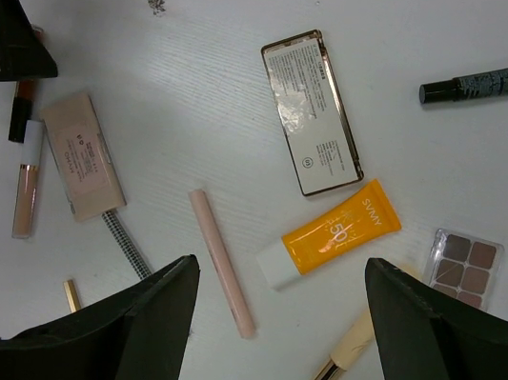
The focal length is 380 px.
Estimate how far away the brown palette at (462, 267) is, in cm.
29.4
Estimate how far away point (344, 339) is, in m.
0.300
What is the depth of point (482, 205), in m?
0.299
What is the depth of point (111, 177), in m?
0.317
